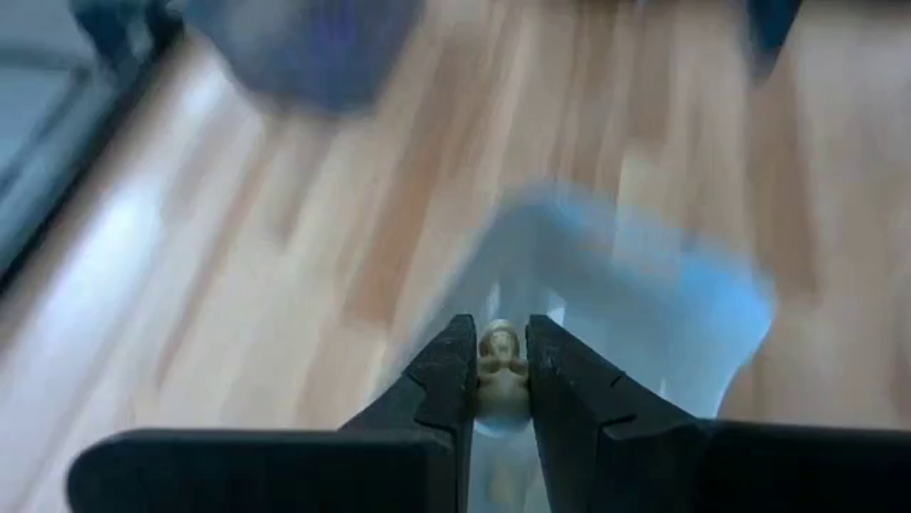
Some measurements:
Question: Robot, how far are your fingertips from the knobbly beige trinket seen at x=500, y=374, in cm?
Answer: Around 1.4 cm

